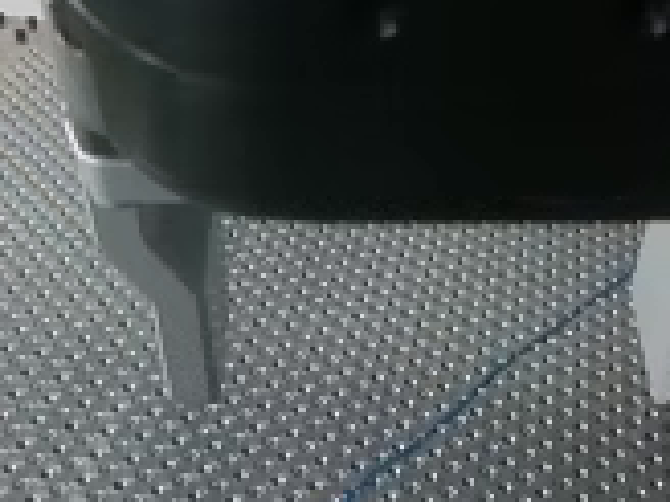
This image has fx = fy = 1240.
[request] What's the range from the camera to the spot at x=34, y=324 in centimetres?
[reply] The spot at x=34, y=324 appears at a camera distance of 76.1 centimeters.
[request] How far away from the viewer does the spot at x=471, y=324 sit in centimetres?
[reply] The photo places the spot at x=471, y=324 at a depth of 77.9 centimeters.
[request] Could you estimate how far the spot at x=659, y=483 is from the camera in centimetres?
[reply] The distance from the camera to the spot at x=659, y=483 comes out to 66.0 centimeters.
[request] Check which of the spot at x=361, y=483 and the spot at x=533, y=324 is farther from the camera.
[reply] Between the spot at x=361, y=483 and the spot at x=533, y=324, the object deeper in the scene is the spot at x=533, y=324.
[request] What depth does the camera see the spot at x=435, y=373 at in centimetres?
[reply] Looking through the camera, the spot at x=435, y=373 is about 73.4 centimeters away.
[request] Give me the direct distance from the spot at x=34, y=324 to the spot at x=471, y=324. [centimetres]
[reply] The distance separating the spot at x=34, y=324 and the spot at x=471, y=324 is roughly 27.1 centimeters.
